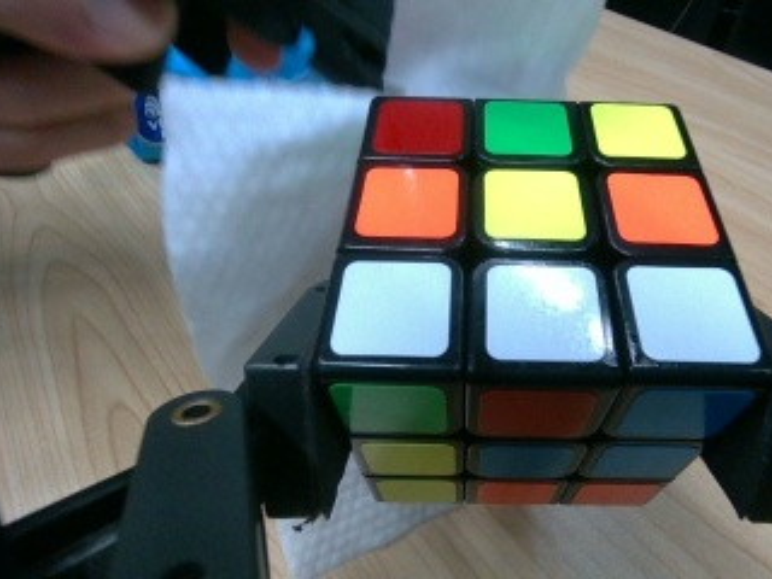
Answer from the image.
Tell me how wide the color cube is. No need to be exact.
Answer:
Around 0.06 meters
